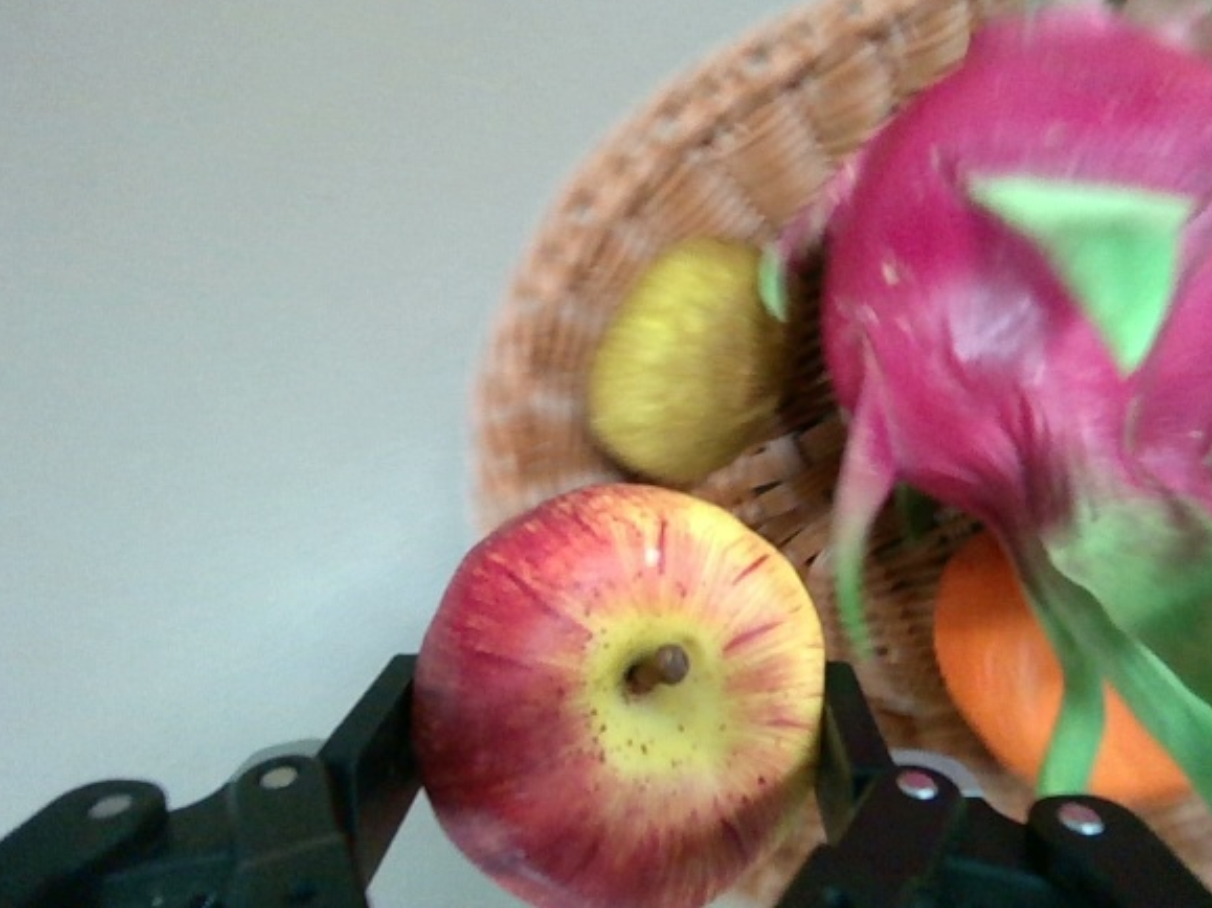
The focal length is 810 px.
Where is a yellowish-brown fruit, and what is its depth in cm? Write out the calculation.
Pixel: (691, 354)
Opposite edges: (603, 337), (784, 382)
Size in the image = √((784 − 603)² + (382 − 337)²) = 187 px
Actual size ≈ 5.1 cm
Depth = focal length × actual size ÷ size in the image = 810 × 5.1 ÷ 187 = 22.1 cm
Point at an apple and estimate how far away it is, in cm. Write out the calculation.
Pixel: (620, 668)
Opposite edges: (415, 695), (821, 695)
Size in the image = 821 − 415 = 406 px
Actual size ≈ 6.6 cm
Depth = focal length × actual size ÷ size in the image = 810 × 6.6 ÷ 406 = 13.2 cm
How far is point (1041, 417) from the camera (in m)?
0.15
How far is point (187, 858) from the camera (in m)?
0.10
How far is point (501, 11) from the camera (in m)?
0.28
